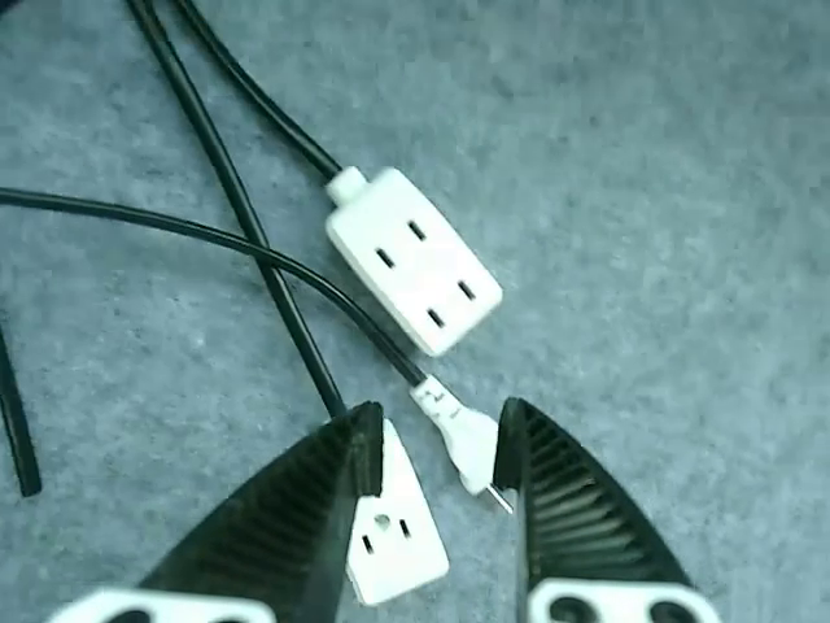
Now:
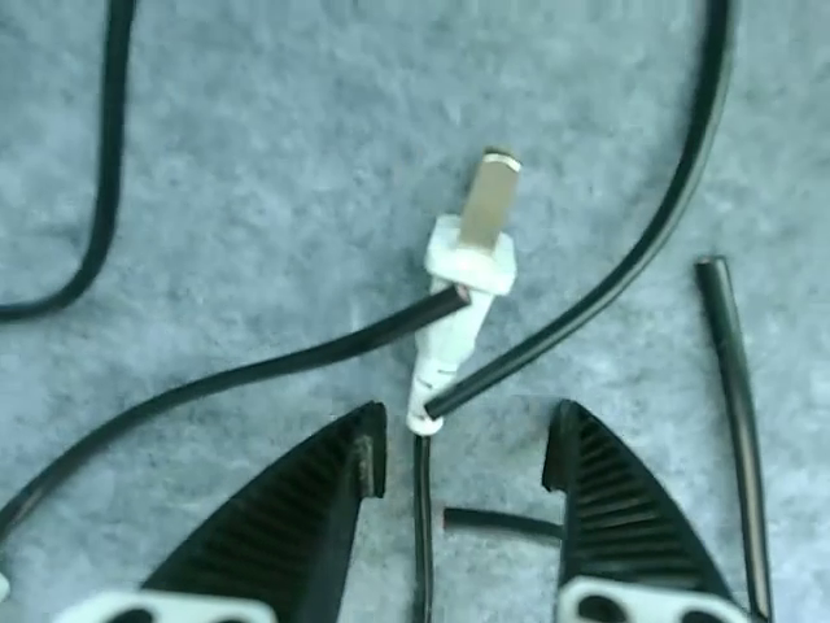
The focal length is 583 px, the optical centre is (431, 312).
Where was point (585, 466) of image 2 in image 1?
on the gripper
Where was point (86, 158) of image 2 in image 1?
out of view
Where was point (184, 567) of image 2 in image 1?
on the gripper
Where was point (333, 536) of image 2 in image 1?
on the gripper
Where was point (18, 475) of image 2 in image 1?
out of view
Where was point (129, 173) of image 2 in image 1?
out of view
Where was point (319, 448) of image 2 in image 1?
on the gripper
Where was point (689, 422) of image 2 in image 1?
[147, 120]
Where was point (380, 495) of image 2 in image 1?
on the gripper
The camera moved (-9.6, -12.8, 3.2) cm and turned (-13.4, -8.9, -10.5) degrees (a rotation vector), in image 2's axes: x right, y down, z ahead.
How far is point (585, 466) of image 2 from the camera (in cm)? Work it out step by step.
Match in image 1: it moves with the camera, so can't triangulate
Estimated depth ≈ 10.2 cm
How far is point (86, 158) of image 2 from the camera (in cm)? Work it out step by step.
Match in image 1: out of view, so can't triangulate
Estimated depth ≈ 10.6 cm
